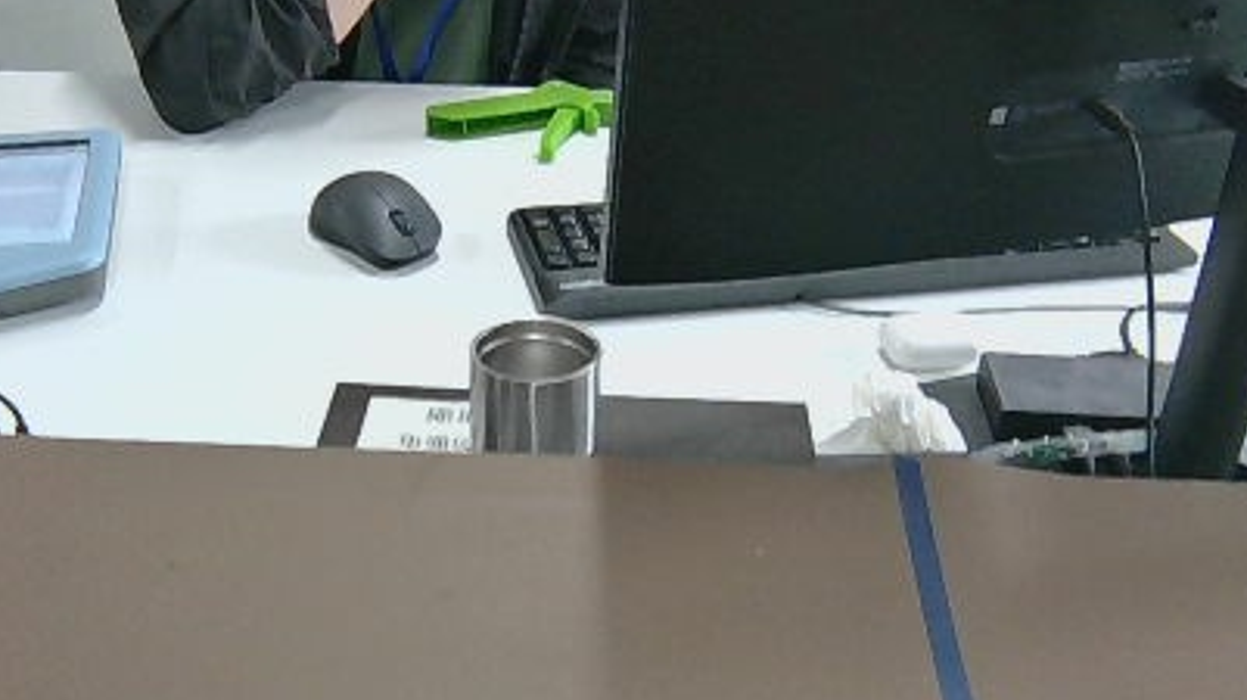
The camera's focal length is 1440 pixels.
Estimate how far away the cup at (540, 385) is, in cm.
61.5
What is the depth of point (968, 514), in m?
0.56
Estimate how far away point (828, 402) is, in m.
0.82
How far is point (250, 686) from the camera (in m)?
0.47
